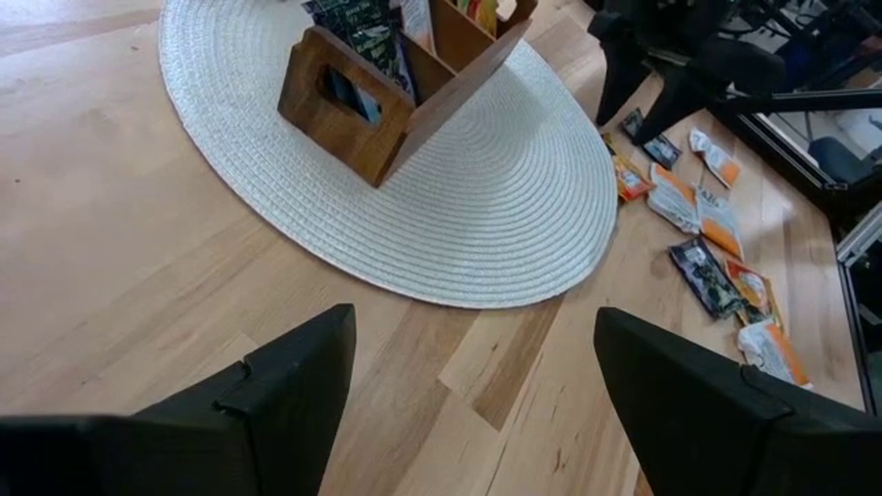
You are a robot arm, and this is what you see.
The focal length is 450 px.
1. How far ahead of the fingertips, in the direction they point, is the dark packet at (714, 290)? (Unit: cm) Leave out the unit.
26.8
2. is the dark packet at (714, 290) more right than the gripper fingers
Yes.
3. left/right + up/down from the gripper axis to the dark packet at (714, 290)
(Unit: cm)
right: 23.2, down: 11.2
